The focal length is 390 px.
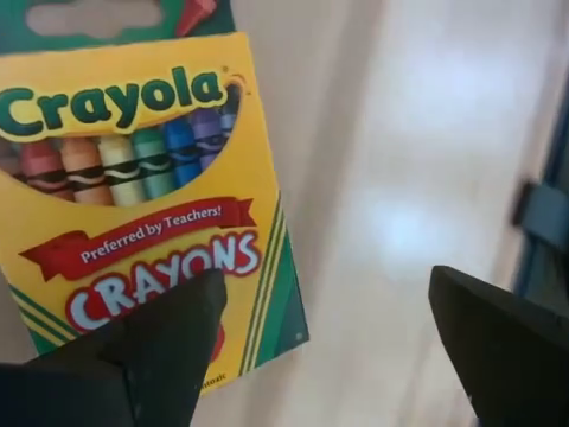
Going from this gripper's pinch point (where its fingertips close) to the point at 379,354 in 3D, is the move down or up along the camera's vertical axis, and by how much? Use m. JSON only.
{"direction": "down", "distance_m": 0.038}

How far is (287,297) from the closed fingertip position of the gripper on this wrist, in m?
0.016

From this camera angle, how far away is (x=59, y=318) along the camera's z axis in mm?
86

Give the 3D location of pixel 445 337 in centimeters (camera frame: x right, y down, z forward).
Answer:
(4.1, 3.2, 9.7)

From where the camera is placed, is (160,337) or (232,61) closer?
(160,337)

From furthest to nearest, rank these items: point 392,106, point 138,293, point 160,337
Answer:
point 392,106 → point 138,293 → point 160,337

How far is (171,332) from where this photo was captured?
0.073m

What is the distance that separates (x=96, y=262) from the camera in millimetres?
88

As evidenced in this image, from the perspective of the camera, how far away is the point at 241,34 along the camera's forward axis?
0.099 m

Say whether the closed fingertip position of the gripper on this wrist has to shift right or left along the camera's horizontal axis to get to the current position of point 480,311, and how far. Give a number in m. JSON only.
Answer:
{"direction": "right", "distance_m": 0.029}

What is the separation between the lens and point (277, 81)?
0.390ft

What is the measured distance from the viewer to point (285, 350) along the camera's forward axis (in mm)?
121

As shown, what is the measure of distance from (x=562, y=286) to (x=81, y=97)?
25.8 centimetres

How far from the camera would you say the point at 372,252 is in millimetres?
147

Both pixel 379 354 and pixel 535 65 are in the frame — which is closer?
pixel 379 354

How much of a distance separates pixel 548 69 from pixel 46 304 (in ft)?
0.745

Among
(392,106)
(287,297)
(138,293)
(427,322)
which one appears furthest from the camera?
(427,322)

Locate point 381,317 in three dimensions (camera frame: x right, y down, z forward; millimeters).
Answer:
(39, 42, 155)

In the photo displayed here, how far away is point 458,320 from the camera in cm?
9.0

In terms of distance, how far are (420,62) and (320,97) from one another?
0.158 feet

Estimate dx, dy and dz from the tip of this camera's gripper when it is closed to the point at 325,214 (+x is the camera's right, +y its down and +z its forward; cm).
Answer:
(0.1, -2.0, 2.5)

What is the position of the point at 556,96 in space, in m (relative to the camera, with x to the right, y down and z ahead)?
(0.140, -0.060, 0.191)

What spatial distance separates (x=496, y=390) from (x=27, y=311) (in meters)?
0.100

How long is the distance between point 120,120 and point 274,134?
4.8 cm

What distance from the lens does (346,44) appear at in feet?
0.422

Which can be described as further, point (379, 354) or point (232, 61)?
point (379, 354)

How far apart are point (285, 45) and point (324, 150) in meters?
0.035
